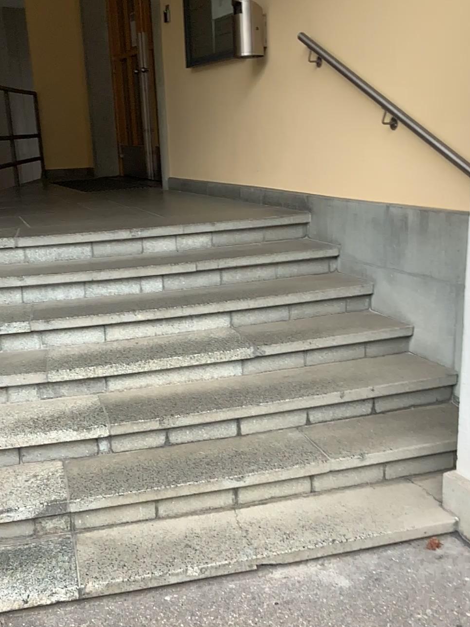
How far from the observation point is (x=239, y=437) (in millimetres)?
3093

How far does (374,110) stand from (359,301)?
0.91m

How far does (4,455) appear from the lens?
115 inches

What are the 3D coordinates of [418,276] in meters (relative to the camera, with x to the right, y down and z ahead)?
(0.82, -0.17, 3.56)

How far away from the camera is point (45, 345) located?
340 centimetres

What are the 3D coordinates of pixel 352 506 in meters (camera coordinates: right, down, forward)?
(0.43, 0.71, 2.83)

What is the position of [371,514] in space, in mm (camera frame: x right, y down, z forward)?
(491, 723, 2790)

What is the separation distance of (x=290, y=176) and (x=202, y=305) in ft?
4.16

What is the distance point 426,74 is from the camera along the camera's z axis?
339cm

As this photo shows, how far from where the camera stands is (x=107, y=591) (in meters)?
2.43

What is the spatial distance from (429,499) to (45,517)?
4.61ft

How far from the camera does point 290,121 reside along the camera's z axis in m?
4.59

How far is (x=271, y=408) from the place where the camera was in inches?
127

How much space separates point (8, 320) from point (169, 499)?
1.26 metres

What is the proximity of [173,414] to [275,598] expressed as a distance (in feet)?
3.20

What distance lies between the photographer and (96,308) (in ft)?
12.0

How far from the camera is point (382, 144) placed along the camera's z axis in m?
3.77

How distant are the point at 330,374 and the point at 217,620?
1371 mm
